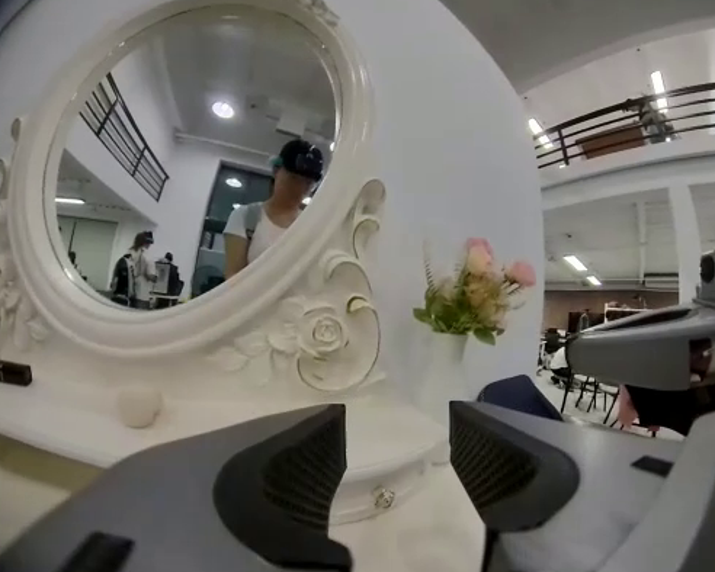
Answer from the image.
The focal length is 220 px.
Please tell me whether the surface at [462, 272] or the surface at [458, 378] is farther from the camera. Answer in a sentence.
In terms of distance to the camera, between the surface at [462, 272] and the surface at [458, 378] the larger belongs to the surface at [458, 378].
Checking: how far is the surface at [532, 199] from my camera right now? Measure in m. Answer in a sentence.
From the viewpoint of this photo, the surface at [532, 199] is 0.628 metres away.
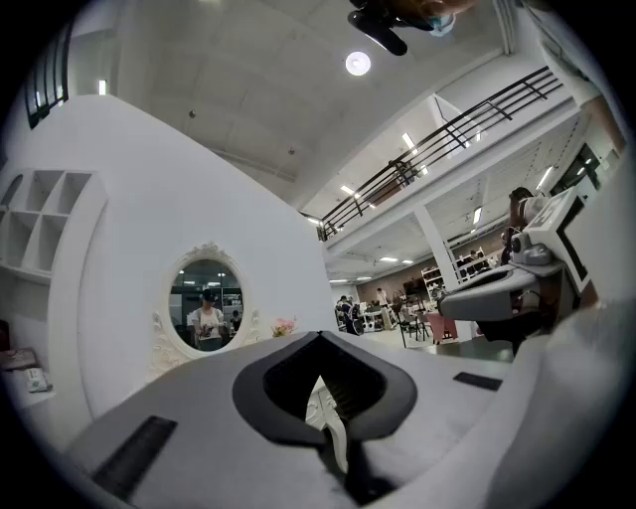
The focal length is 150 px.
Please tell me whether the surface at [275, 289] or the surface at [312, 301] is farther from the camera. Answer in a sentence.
In terms of distance to the camera, between the surface at [275, 289] and the surface at [312, 301] the larger belongs to the surface at [312, 301].
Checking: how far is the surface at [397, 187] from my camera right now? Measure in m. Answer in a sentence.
From the viewpoint of this photo, the surface at [397, 187] is 2.939 metres away.
